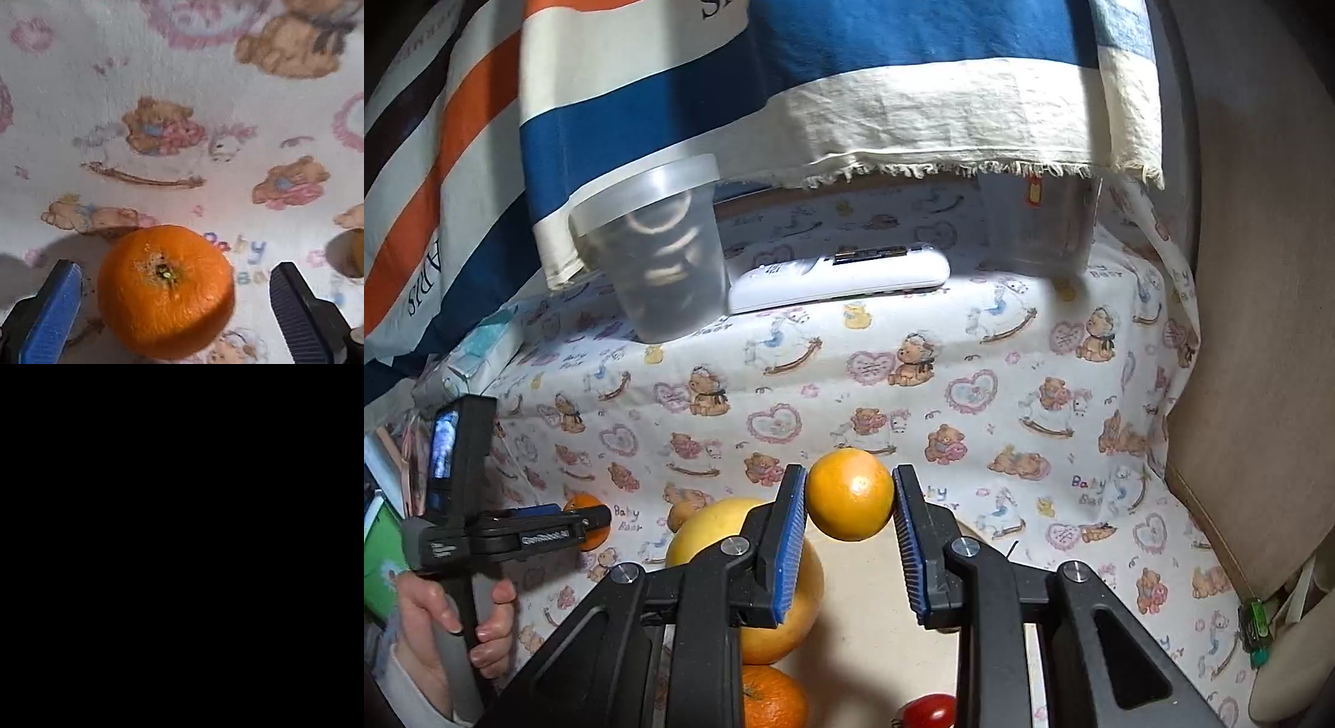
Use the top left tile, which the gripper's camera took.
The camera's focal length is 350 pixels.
Compared to 20mm, is the pebbly tangerine located at (166, 291) wider?
a. No
b. Yes
b.
Give me the range from the camera to the soft cloth located at (118, 54).
a. 78mm
b. 36mm
c. 17mm
a.
What's the depth of the pebbly tangerine located at (166, 291) in this frame?
a. 66mm
b. 107mm
b.
